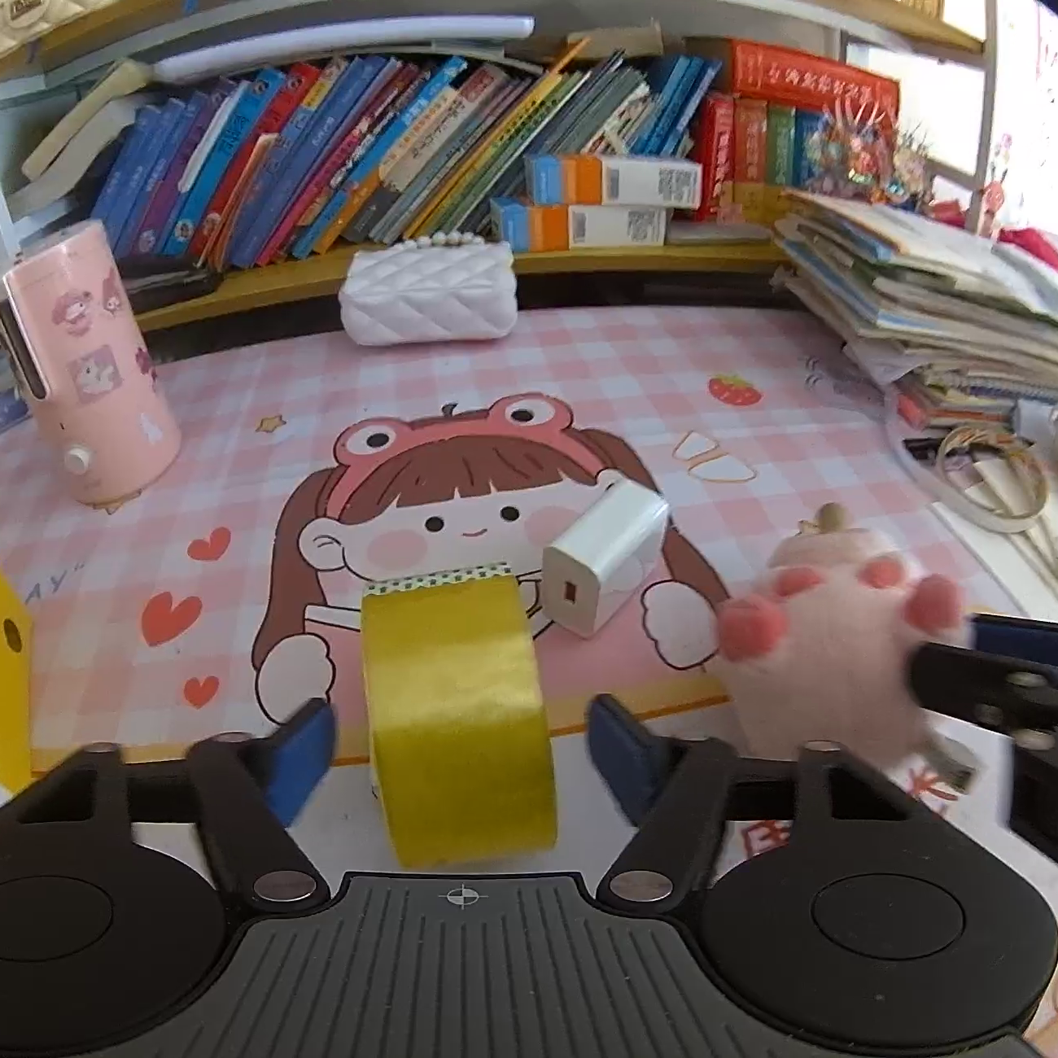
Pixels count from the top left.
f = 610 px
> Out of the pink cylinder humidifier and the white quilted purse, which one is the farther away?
The white quilted purse.
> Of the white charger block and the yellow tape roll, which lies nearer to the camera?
The yellow tape roll.
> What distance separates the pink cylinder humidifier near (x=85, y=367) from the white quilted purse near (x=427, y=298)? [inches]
Roughly 8.8 in.
